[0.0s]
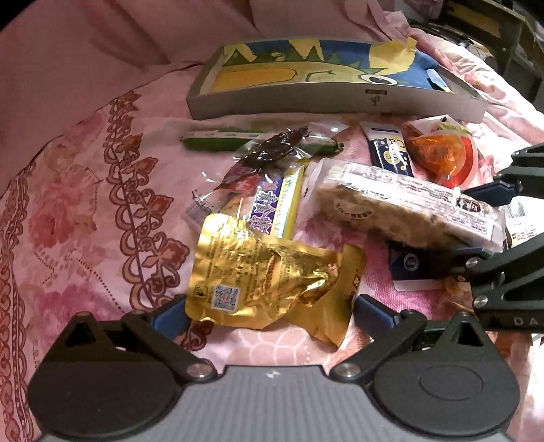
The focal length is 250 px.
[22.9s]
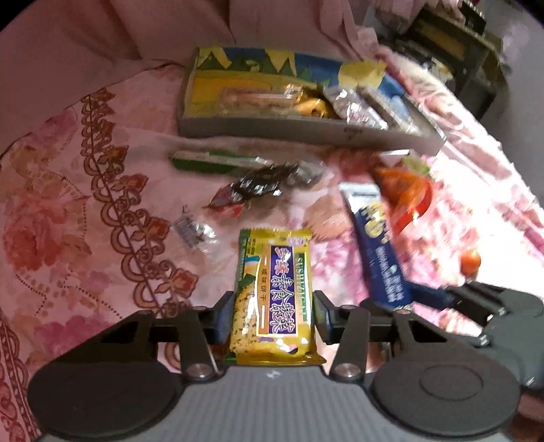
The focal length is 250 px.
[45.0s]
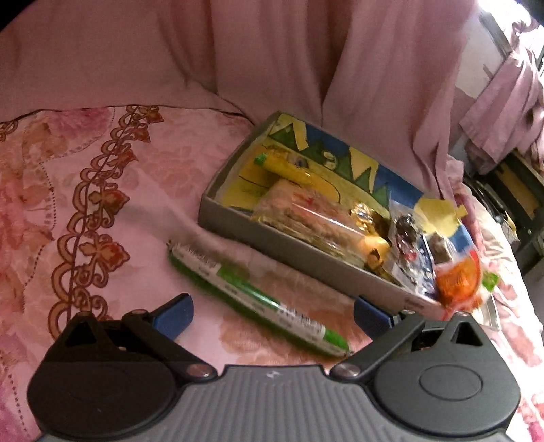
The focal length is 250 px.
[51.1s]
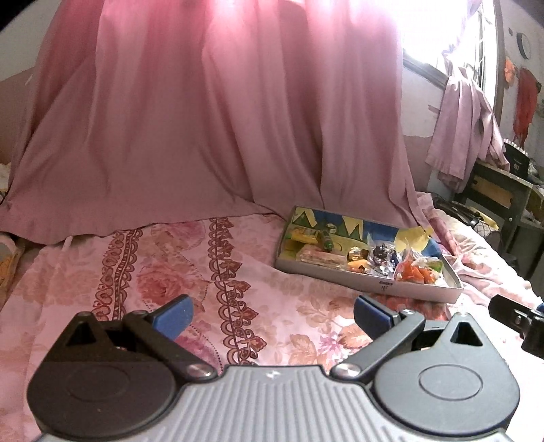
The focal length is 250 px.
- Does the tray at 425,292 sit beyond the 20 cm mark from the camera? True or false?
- True
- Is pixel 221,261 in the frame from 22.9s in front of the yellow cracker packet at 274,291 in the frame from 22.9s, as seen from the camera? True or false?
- False
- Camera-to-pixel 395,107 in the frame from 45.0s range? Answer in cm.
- 43.3 cm from the camera.
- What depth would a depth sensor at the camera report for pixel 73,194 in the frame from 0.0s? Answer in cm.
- Its depth is about 18.7 cm.
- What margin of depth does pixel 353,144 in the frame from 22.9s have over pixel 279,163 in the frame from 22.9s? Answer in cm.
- Roughly 4.4 cm.
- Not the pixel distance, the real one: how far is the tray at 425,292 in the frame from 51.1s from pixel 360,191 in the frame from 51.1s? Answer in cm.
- roughly 42.3 cm
